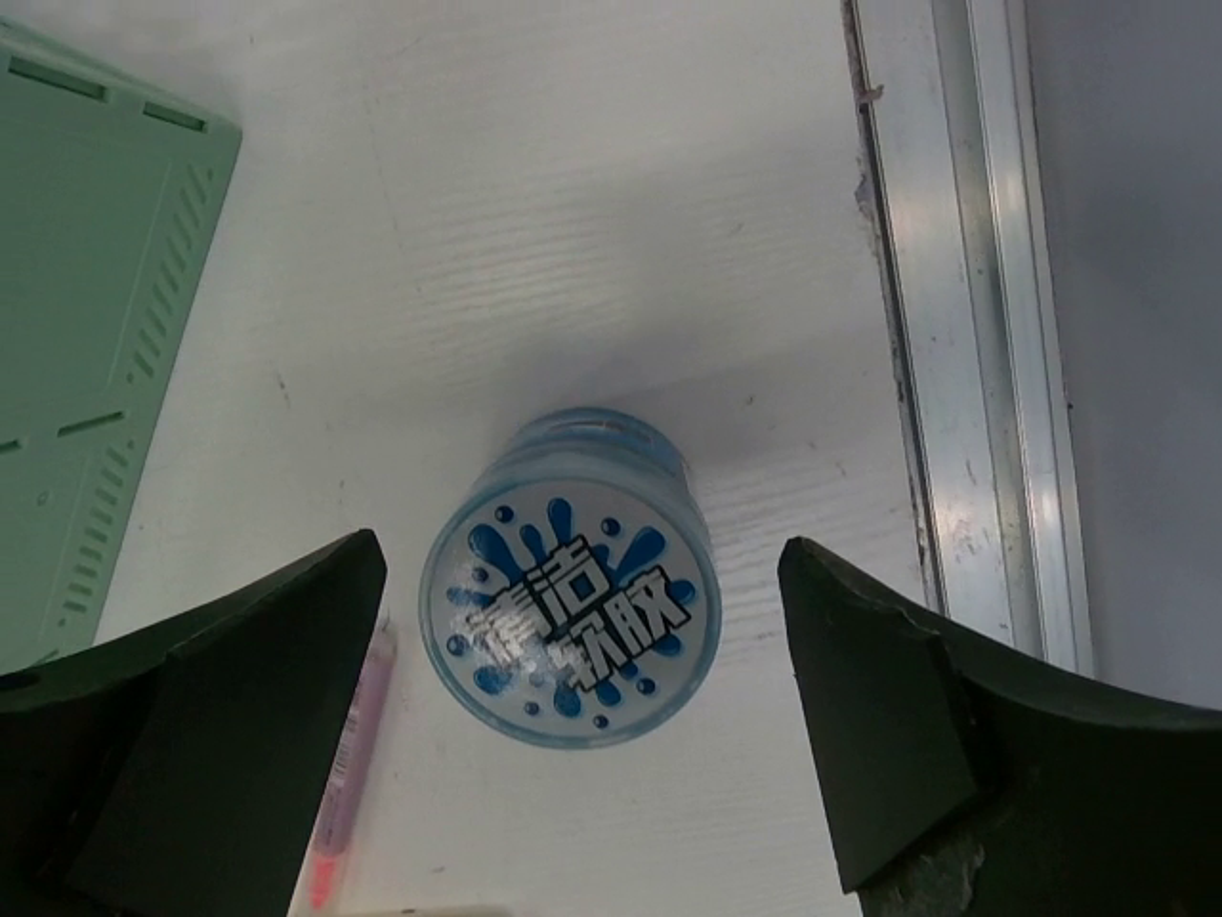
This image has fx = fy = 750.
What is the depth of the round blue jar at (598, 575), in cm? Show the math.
Actual size ≈ 6.1 cm
Edge pixels: (420, 611), (708, 553)
Apparent size = √((708 − 420)² + (611 − 553)²) = 294 px
Distance = focal length × actual size ÷ apparent size = 750 × 6.1 ÷ 294 = 15.6 cm
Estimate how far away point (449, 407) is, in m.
0.22
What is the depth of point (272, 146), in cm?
20.0
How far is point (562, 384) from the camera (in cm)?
21.3
